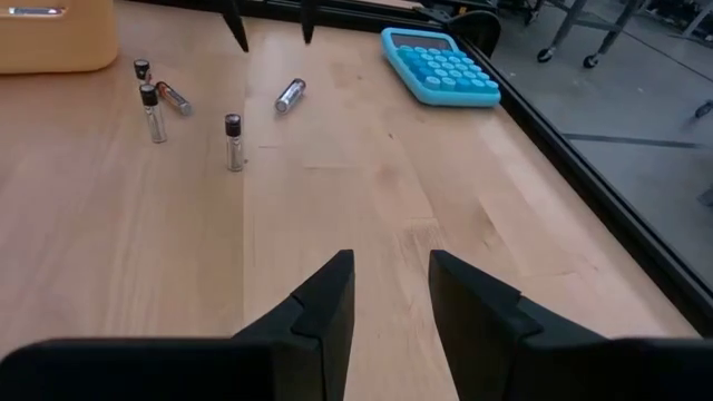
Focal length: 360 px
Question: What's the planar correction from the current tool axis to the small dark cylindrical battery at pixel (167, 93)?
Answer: 171 millimetres left and 35 millimetres up

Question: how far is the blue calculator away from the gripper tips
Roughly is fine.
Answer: 339 millimetres

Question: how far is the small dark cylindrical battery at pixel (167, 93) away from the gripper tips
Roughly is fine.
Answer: 281 millimetres

